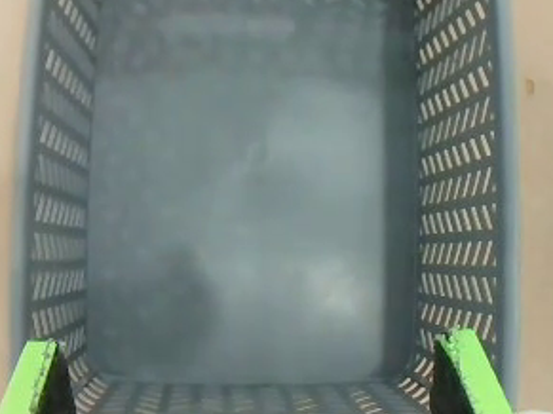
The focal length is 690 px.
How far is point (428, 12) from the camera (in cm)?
41.7
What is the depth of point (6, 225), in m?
0.399
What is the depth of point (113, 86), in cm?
41.2
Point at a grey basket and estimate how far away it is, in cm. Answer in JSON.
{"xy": [268, 126], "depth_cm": 42.0}
